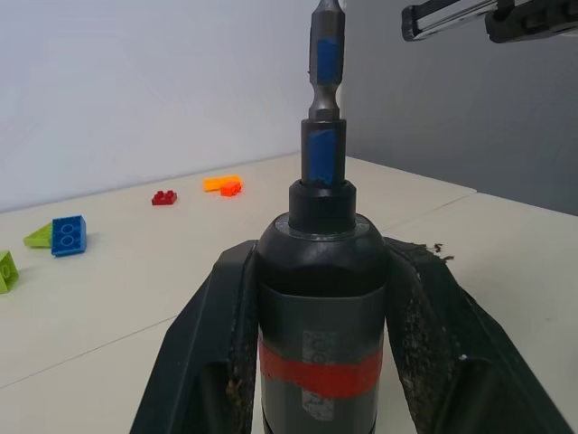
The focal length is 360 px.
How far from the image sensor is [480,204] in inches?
20.20

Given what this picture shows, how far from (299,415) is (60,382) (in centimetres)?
21.9

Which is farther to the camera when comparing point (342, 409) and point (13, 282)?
point (13, 282)

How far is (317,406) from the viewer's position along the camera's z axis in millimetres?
86

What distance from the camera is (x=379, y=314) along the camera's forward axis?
0.08 meters

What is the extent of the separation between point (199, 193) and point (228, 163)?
161 mm

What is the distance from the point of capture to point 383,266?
0.268ft

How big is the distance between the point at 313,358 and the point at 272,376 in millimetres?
15

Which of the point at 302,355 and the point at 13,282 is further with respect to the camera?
the point at 13,282

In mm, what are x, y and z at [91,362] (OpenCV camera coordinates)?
(-139, 101, 248)

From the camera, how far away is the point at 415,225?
1.478 feet

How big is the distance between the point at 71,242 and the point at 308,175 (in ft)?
1.31

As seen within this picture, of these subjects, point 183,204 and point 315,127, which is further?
point 183,204

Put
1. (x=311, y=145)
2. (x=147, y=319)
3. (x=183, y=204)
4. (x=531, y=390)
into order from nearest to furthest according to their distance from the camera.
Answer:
(x=531, y=390) < (x=311, y=145) < (x=147, y=319) < (x=183, y=204)

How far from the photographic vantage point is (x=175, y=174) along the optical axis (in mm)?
666

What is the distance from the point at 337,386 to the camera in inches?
3.31

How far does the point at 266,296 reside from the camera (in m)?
0.08

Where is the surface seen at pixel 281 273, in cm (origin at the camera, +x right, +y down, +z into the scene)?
(-0.2, 1.2, 8.0)

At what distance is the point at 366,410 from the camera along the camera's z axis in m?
0.09

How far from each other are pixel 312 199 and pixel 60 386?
0.799 ft

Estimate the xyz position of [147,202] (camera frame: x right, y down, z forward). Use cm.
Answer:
(-21.7, -2.5, 54.8)

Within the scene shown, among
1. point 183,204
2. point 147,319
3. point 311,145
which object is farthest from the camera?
point 183,204

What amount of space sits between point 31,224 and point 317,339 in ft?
1.75
